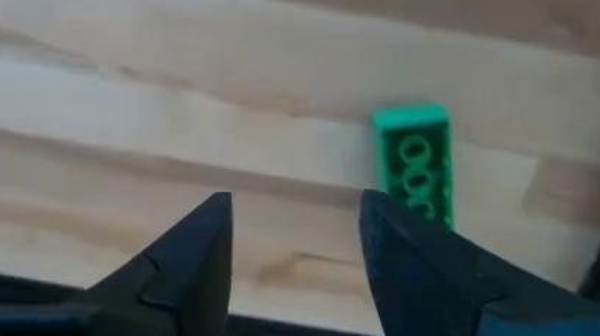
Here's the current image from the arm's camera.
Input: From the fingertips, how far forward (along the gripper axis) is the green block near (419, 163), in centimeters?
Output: 10.4 cm
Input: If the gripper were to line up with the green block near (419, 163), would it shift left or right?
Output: right
